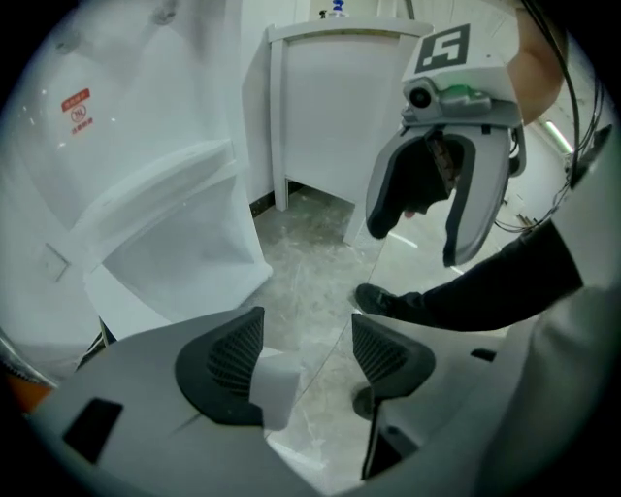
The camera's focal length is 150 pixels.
Work out how far the surface at column 275, row 224 is from the camera's viewpoint.
72.3 cm
i need the depth for the surface at column 318, row 196
91.8 cm
Is the surface at column 264, row 246 more than 30 cm from where the picture was taken?
yes
Depth reading at the surface at column 254, row 209?
71.8 cm
